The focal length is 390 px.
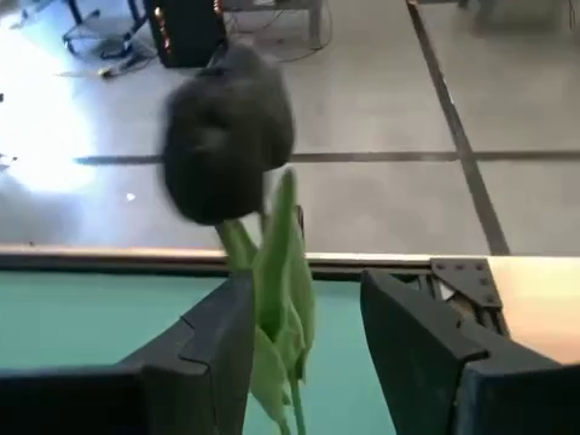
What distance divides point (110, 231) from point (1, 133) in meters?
1.37

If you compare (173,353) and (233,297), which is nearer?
(173,353)

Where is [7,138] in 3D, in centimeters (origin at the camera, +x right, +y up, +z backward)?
(-176.1, 49.4, -238.6)

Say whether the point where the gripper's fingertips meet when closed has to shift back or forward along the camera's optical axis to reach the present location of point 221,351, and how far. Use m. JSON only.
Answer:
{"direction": "back", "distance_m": 0.046}

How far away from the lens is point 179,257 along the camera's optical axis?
48.0 cm

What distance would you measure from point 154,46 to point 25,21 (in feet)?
5.81

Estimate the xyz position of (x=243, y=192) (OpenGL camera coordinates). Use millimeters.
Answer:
(-15, 8, -123)

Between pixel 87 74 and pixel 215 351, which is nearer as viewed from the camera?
pixel 215 351

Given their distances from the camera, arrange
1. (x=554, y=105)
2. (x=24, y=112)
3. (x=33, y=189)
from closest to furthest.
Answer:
(x=33, y=189)
(x=554, y=105)
(x=24, y=112)

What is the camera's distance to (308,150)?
208.9cm

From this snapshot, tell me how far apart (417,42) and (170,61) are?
1.83m

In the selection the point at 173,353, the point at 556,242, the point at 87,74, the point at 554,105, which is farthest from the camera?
the point at 87,74

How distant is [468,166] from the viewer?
1.92m

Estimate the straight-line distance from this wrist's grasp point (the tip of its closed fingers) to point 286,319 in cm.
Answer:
2.5

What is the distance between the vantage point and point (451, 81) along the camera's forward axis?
2499 millimetres

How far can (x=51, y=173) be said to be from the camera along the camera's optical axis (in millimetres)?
2087

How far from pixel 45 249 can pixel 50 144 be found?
2.16 meters

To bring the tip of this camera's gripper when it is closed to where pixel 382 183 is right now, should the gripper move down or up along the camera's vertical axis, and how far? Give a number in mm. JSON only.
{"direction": "up", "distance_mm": 181}

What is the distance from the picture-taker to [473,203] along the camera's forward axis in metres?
1.74

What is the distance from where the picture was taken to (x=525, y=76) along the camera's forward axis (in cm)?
248.3

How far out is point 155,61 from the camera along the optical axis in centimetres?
301.1

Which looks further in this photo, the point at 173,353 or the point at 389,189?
the point at 389,189

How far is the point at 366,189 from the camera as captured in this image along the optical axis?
6.036ft

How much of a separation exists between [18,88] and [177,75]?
1217 mm

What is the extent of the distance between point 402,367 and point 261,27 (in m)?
3.49

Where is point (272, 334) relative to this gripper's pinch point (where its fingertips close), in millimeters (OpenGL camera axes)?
(-13, -19, -18)

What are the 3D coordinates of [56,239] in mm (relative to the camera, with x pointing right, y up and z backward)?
(-1050, -100, -1728)
